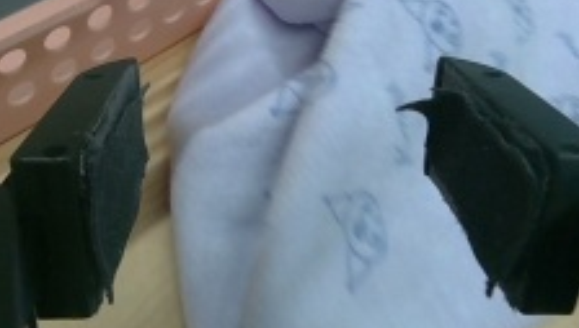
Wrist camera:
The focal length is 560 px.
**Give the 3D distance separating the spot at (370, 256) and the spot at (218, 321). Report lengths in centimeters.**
5 cm

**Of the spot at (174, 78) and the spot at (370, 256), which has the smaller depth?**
the spot at (370, 256)

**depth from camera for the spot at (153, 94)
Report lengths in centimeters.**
20 cm

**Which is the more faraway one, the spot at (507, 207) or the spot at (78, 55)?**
the spot at (78, 55)

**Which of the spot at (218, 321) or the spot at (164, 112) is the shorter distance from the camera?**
the spot at (218, 321)

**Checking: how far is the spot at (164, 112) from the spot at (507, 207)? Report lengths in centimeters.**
14 cm

